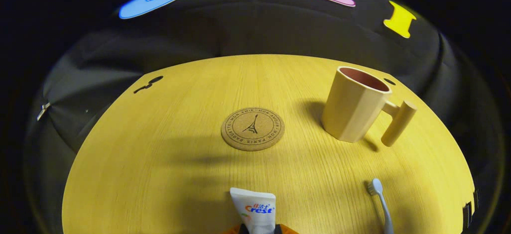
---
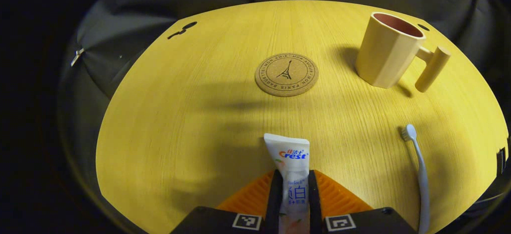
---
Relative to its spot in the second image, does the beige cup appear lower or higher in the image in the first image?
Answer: lower
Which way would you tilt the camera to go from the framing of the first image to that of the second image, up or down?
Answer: down
